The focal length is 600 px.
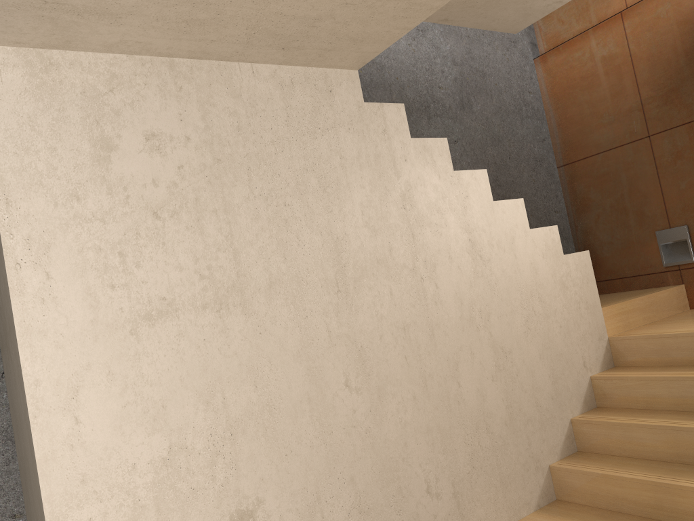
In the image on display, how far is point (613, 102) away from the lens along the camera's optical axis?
14.7ft

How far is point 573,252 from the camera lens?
488cm

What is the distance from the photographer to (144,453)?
2.10 m

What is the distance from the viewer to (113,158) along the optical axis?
2.20 meters

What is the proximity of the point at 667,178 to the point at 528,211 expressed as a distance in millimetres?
967

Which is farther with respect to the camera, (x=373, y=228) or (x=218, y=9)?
(x=373, y=228)

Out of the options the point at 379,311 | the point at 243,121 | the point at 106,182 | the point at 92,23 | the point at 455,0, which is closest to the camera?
the point at 92,23

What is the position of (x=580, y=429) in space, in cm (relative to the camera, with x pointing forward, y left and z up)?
(330, -128, -92)

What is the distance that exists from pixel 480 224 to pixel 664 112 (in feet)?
6.50

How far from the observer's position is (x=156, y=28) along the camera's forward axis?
7.03 ft

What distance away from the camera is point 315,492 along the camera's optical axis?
2430 millimetres

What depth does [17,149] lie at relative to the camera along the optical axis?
203 centimetres

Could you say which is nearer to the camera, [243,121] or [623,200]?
[243,121]

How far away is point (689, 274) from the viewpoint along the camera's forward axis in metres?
4.18

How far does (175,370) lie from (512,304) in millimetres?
1842

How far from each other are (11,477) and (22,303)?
1.04 m

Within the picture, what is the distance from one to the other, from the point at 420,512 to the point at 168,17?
7.45 ft

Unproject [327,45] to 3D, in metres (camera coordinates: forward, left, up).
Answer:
(2.56, 0.08, 0.91)

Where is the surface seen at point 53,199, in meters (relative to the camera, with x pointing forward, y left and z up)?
(2.07, 1.01, 0.21)

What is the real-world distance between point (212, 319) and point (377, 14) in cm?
135

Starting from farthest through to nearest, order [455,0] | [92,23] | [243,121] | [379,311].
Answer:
[455,0] → [379,311] → [243,121] → [92,23]

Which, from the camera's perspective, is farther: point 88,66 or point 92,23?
point 88,66

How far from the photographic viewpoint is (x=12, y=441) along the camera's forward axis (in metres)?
2.57
